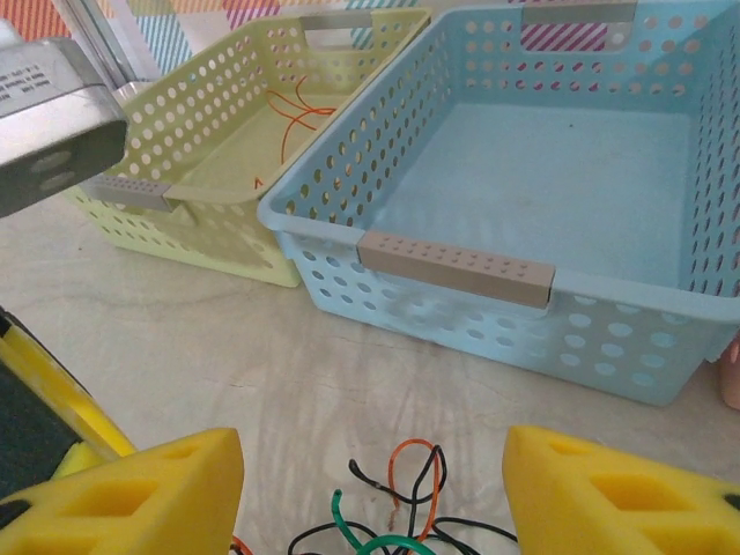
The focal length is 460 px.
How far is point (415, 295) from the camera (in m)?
0.220
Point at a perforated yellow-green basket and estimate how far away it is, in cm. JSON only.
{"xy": [206, 150], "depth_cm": 45.3}
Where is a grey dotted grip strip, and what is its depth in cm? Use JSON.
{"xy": [487, 274], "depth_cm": 17.0}
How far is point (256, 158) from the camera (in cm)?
43.4
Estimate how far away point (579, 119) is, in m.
0.374
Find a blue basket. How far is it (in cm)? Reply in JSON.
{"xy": [586, 167], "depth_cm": 33.0}
